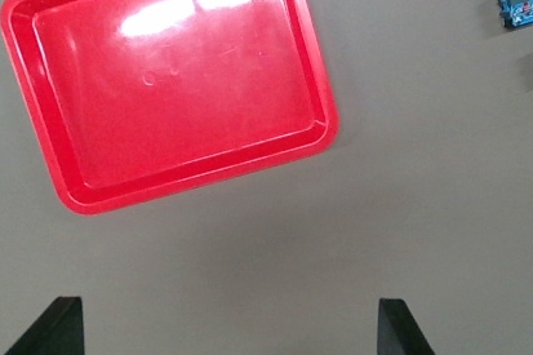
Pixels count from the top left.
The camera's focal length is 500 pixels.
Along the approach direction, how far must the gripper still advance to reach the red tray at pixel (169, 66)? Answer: About 16.6 inches.
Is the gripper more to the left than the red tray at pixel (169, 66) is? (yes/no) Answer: No.
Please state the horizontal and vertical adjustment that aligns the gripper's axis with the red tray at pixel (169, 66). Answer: 3.9 inches left / 3.5 inches up.
